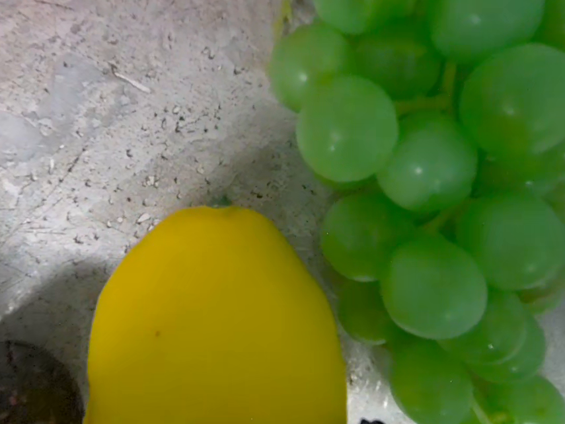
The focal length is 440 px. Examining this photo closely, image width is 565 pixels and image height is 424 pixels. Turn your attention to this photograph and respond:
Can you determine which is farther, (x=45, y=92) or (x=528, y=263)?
(x=45, y=92)

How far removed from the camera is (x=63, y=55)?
0.126 metres

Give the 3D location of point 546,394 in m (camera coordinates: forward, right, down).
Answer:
(0.136, 0.068, 0.045)

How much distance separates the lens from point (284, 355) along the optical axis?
0.089m

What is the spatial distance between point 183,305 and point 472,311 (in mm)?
54

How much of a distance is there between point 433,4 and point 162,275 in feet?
0.235

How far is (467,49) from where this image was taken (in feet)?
0.284

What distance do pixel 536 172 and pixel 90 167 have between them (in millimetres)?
113

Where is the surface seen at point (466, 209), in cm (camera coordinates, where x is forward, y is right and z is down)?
(9.5, 3.4, -0.1)

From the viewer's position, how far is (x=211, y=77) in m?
0.131

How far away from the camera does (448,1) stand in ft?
0.279

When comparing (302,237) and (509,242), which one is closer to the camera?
(509,242)

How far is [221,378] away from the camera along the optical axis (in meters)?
0.085

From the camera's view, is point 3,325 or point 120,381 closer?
point 120,381

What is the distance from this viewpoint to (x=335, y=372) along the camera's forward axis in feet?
0.307

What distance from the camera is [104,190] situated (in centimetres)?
13.2

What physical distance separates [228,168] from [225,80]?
0.025 m

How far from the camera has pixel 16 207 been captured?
131 mm

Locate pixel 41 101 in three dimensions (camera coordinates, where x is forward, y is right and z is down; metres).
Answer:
(0.127, -0.075, -0.032)

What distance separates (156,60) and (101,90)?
0.063 ft
